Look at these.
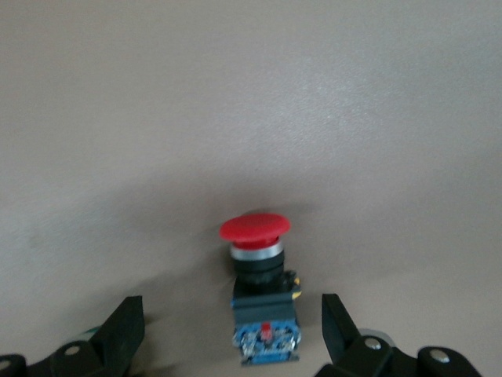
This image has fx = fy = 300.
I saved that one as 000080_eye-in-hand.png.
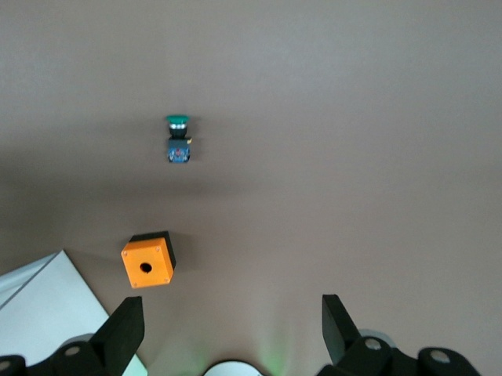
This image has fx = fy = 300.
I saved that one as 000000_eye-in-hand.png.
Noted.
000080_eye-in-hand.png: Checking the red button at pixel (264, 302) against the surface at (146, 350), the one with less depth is the red button at pixel (264, 302).
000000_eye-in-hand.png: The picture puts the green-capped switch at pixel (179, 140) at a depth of 0.514 m.
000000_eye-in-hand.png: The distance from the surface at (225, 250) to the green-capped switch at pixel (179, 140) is 0.239 m.
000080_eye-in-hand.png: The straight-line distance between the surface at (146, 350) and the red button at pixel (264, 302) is 0.094 m.
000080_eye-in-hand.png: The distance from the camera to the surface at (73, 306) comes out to 0.195 m.
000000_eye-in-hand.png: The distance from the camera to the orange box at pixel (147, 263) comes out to 0.562 m.
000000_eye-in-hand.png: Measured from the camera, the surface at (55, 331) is 0.497 m away.
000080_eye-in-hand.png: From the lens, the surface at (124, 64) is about 0.181 m away.
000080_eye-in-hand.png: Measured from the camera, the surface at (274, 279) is 0.172 m away.
